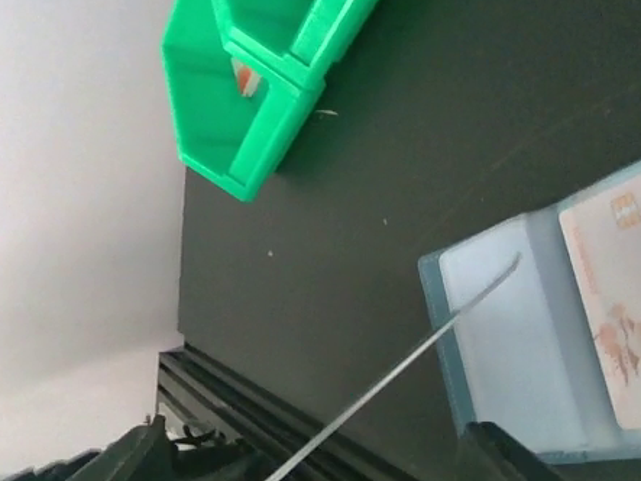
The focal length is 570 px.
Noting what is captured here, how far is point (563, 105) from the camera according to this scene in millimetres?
248

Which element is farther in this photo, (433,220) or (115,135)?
(115,135)

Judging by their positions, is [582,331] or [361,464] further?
[361,464]

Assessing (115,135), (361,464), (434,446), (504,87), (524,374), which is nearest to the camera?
(524,374)

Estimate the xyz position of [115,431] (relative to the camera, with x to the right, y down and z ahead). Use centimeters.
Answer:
(-27.1, 25.1, 72.7)

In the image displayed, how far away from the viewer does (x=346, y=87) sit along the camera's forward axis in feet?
1.298

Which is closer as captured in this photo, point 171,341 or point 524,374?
point 524,374

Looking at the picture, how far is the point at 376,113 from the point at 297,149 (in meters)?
0.104

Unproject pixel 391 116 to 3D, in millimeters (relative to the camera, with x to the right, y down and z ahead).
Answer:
(43, -75, 351)

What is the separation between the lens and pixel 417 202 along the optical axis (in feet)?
1.071

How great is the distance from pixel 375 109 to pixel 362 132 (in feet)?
0.059

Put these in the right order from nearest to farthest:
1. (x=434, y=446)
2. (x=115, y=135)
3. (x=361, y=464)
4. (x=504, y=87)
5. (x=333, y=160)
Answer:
(x=504, y=87) → (x=434, y=446) → (x=361, y=464) → (x=333, y=160) → (x=115, y=135)

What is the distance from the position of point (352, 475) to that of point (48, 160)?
531 mm

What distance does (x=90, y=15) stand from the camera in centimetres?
69.6

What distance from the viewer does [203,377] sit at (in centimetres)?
60.5

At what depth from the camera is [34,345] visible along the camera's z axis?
675 mm

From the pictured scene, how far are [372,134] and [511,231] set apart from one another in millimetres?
144

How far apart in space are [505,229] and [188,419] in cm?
48.1

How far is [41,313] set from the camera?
2.222 feet

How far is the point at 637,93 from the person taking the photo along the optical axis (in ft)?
0.725

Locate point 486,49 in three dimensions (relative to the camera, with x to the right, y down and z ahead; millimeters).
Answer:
(83, -95, 287)

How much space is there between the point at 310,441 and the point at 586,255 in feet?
0.864

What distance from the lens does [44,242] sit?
67.7cm
